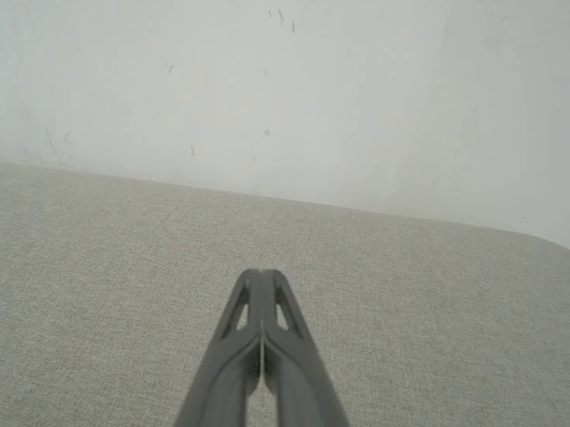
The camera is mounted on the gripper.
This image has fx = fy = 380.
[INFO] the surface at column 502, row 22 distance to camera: 51.0 centimeters
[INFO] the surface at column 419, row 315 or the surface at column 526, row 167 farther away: the surface at column 526, row 167
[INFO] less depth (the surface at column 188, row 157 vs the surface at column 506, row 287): the surface at column 506, row 287
